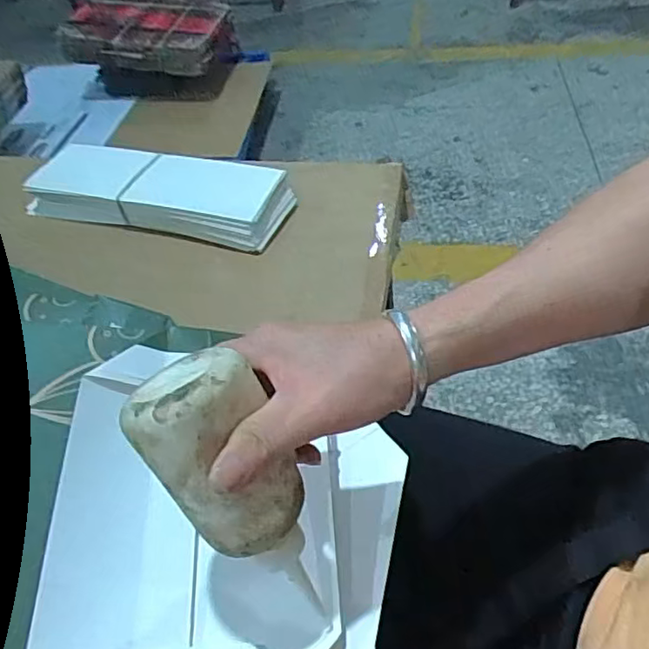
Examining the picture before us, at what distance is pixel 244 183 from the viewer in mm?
630

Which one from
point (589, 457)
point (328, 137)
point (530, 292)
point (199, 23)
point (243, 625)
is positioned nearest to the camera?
point (530, 292)

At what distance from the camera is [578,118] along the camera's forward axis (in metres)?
2.26

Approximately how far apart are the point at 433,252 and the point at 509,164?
563 millimetres

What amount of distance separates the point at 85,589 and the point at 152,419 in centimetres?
15.4

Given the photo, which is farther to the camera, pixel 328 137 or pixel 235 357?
pixel 328 137

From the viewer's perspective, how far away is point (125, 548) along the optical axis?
362mm

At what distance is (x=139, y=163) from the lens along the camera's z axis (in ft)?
2.14

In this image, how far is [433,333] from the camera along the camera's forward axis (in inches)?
11.97

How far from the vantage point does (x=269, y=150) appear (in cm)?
202.3

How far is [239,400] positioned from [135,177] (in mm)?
441

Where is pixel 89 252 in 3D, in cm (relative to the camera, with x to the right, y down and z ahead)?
(-24.3, -7.4, 62.3)

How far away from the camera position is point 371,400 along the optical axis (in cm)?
29.2

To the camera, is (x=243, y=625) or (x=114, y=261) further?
(x=114, y=261)

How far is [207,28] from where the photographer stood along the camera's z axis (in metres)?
1.87

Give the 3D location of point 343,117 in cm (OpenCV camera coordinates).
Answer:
(6.7, -74.6, 217.4)

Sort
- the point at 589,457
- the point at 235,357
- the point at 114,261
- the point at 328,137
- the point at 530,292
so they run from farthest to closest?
the point at 328,137 > the point at 114,261 > the point at 589,457 > the point at 530,292 > the point at 235,357

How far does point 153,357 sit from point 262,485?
165 millimetres

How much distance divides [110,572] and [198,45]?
1.77 meters

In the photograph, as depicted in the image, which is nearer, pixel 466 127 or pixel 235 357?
pixel 235 357

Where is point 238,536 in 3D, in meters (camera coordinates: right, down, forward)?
(-0.040, 0.099, 0.282)

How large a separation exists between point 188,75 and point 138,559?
1.77m

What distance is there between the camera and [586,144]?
6.972 ft
